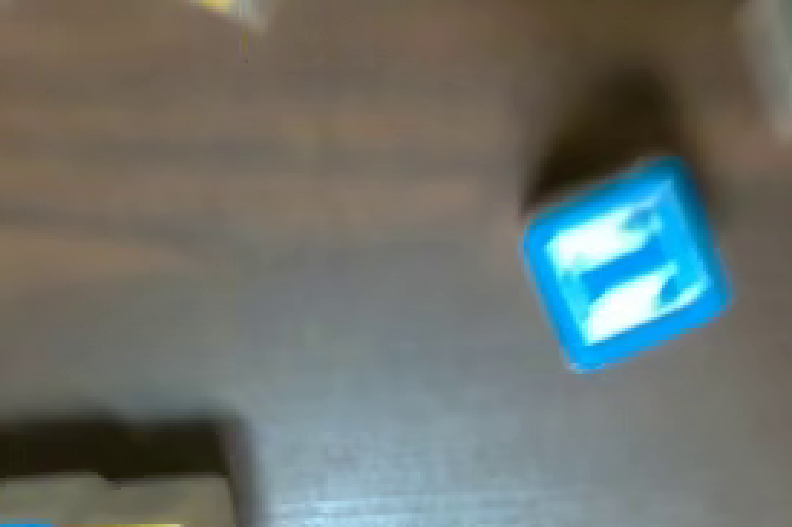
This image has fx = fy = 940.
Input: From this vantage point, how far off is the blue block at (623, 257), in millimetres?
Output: 174 millimetres
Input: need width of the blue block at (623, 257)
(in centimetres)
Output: 3.3 centimetres
